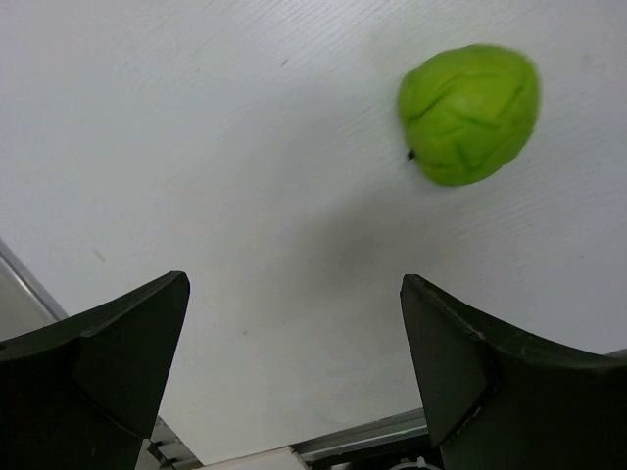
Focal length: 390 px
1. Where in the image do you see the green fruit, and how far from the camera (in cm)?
(470, 113), 17.5 cm
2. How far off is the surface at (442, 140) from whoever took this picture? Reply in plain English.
Roughly 18.5 cm.
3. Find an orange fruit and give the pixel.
I don't see an orange fruit.
